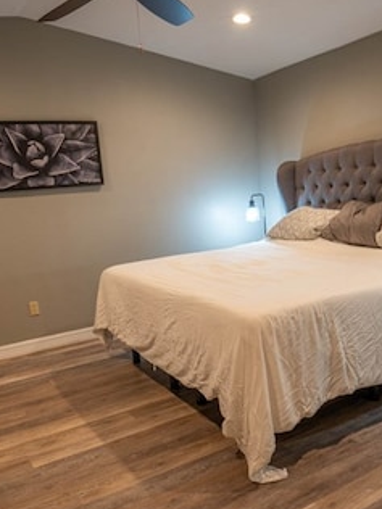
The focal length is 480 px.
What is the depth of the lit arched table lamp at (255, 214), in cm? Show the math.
Opposite edges: (260, 192), (264, 236)
Actual size ≈ 43.8 cm
Size in the image = sqrt((264 - 260)^2 + (236 - 192)^2) = 44 px
Depth = focal length * actual size / size in the image = 480 * 43.8 / 44 = 477.8 cm
